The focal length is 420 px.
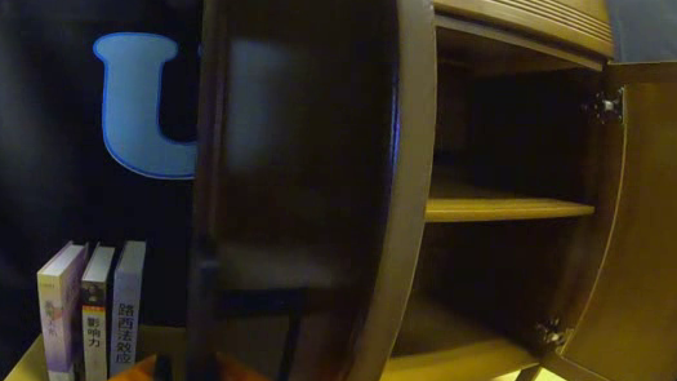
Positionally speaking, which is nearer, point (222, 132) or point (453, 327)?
point (222, 132)

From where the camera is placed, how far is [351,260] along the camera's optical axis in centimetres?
10.6

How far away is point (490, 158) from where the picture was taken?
799 millimetres

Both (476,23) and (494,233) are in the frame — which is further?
(494,233)

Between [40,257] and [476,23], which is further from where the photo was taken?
[40,257]

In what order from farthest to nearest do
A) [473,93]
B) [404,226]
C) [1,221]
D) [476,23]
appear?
[473,93] > [1,221] > [476,23] > [404,226]

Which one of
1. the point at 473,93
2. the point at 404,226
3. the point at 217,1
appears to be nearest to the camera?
the point at 404,226

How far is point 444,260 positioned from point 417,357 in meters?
0.311

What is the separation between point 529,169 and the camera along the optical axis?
27.20 inches

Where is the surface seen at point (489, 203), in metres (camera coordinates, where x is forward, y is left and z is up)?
(0.512, -0.199, -0.021)

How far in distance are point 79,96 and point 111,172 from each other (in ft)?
0.580

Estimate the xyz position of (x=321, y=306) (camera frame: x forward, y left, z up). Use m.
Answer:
(0.120, 0.003, -0.039)

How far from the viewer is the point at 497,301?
0.740 m

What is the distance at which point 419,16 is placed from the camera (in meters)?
0.084

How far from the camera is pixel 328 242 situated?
0.397ft

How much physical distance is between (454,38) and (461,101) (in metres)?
0.366

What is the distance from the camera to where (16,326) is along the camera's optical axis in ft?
2.102

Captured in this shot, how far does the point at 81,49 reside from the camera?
1.984ft

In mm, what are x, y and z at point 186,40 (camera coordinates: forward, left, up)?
(683, 268, 319)

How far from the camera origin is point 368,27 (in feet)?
0.311

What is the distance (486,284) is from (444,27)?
0.576 m

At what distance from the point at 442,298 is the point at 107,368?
66.5cm
